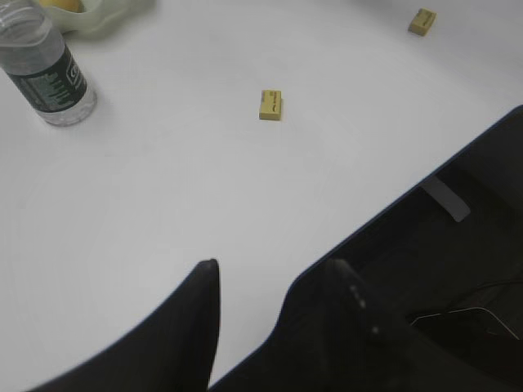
Taken left-right from the claw, the eraser at (271, 98) is located 0.6 cm to the right.
In the pointing direction, the distance still to close between the jaws and the bottle at (37, 60) is 26.3 cm.
To center the bottle at (37, 60) on the tool axis, the gripper moves 19.8 cm to the left and 4.5 cm up.
The remaining forward travel before the fingers are even with the eraser at (271, 98) is 32.4 cm.
